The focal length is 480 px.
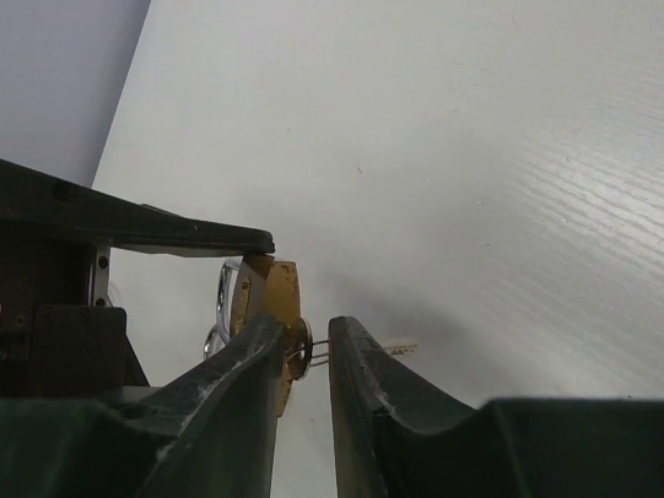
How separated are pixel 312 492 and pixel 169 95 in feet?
1.501

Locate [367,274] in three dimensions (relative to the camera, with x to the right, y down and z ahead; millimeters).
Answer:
(22, 16, 305)

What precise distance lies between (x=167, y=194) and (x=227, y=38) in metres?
0.174

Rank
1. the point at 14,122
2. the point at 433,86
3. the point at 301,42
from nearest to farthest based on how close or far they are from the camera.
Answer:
the point at 433,86 < the point at 301,42 < the point at 14,122

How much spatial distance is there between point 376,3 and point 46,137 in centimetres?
56.7

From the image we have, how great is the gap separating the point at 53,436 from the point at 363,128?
1.028 ft

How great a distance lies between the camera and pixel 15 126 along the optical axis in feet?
2.151

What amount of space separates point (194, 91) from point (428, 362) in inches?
15.56

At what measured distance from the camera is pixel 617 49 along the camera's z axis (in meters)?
0.222

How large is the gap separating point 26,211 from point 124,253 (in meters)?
0.452

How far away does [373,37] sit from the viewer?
33.3cm

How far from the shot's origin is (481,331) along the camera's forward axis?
24.6cm

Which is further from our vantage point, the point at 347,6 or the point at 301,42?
the point at 301,42

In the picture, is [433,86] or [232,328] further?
[433,86]

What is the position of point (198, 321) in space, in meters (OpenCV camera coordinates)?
(-0.123, 0.067, 0.438)

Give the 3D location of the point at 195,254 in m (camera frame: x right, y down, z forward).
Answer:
(-0.060, 0.003, 0.211)

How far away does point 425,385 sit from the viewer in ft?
0.287

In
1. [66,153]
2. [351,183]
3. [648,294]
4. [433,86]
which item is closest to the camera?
[648,294]

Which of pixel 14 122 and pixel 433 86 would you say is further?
pixel 14 122

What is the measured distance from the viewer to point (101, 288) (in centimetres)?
22.0

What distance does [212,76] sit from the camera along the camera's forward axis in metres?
0.489

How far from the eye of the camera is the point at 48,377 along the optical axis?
184 mm

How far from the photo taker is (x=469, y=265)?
0.256 m
